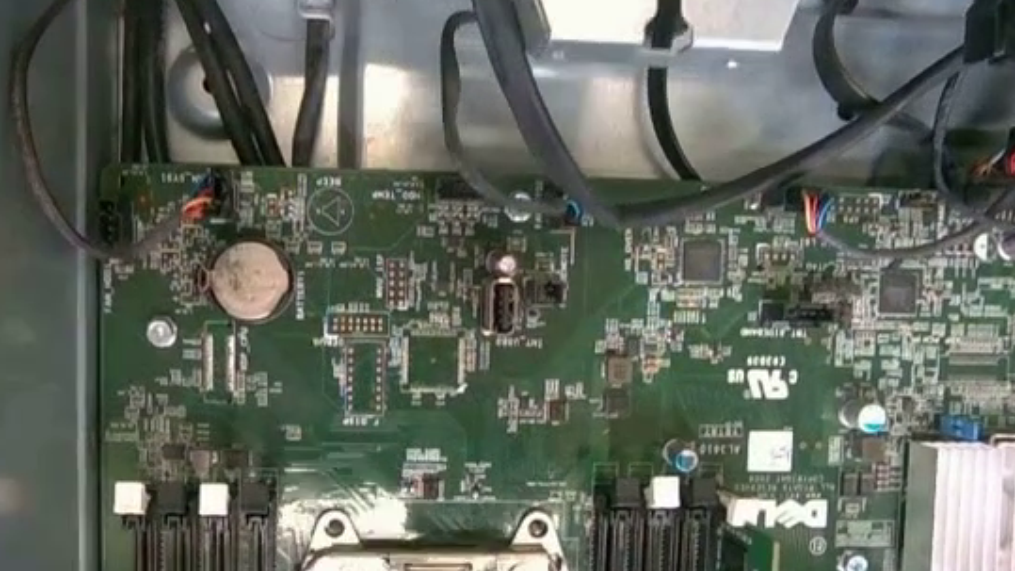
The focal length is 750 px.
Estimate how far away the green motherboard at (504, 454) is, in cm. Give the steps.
Real size ≈ 22.9 cm
Edges: (102, 454), (904, 454)
Apparent size = 904 - 102 = 802 px
Distance from the camera = focal length × real size / apparent size = 750 × 22.9 / 802 = 21.4 cm
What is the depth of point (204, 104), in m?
0.212
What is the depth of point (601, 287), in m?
0.208
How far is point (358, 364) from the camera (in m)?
0.204
